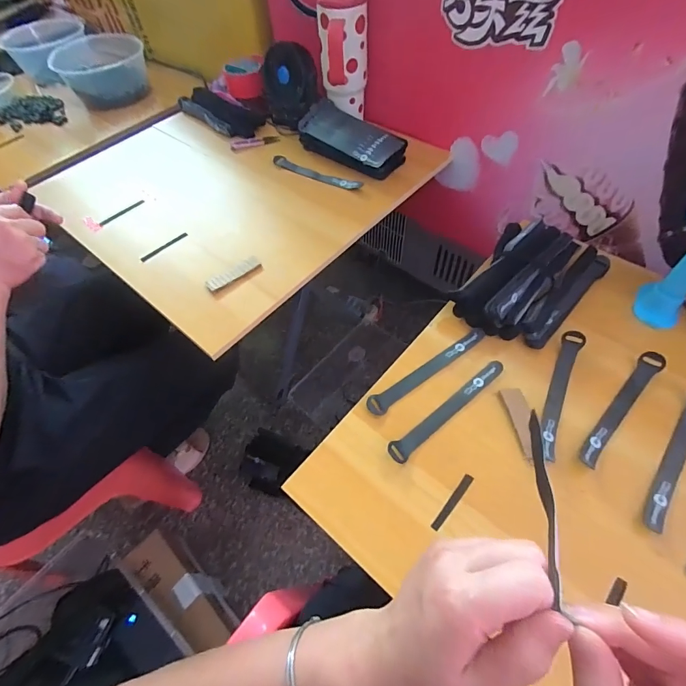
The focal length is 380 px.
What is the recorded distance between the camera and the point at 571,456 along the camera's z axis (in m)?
0.438

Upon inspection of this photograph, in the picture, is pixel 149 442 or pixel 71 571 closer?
pixel 149 442

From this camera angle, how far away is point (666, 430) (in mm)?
454

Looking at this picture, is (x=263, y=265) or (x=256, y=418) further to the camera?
(x=256, y=418)

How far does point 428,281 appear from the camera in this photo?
1.154 meters

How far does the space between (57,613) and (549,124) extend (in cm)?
118.9

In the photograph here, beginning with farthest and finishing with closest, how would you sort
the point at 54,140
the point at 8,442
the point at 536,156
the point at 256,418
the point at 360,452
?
the point at 54,140, the point at 256,418, the point at 536,156, the point at 8,442, the point at 360,452

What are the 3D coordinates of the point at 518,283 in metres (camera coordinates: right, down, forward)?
(0.244, -0.083, 0.525)

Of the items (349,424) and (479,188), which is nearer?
(349,424)

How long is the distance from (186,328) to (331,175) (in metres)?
0.418

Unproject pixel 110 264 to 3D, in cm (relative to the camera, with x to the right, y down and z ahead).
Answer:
(-38.5, -13.0, 62.6)

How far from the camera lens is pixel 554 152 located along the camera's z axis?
65.0cm

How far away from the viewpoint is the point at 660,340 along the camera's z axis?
52.3 centimetres

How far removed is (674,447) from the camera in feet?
1.450

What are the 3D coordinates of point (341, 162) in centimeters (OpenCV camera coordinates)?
(-0.3, -36.2, 76.0)

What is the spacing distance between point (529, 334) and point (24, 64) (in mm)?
2068

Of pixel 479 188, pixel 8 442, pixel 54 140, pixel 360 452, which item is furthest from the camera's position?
pixel 54 140

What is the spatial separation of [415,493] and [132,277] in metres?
0.527

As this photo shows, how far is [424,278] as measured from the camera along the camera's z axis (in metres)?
1.162

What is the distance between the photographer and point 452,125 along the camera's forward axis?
757mm

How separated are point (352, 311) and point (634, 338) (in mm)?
795

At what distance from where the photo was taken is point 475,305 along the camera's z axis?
51.5 cm

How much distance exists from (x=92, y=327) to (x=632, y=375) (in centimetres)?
86.3
